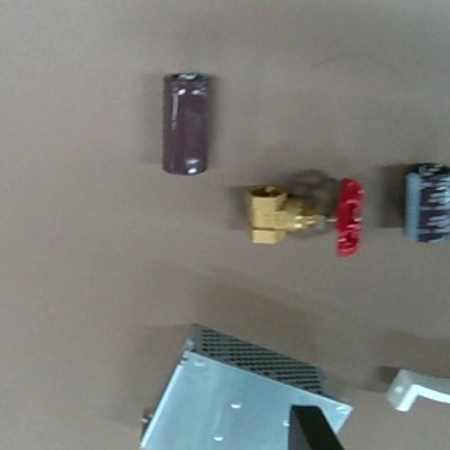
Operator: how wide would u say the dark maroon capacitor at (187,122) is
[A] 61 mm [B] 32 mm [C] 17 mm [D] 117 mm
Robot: [B]
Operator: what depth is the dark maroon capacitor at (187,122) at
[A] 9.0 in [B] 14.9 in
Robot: [B]
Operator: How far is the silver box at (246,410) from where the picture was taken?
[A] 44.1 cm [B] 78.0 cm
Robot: [A]
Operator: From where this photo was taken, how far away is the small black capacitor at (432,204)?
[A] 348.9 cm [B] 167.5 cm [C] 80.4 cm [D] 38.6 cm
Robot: [D]
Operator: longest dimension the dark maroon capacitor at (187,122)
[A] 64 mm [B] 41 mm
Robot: [A]
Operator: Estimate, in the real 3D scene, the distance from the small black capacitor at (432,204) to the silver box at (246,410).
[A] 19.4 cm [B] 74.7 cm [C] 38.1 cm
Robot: [A]
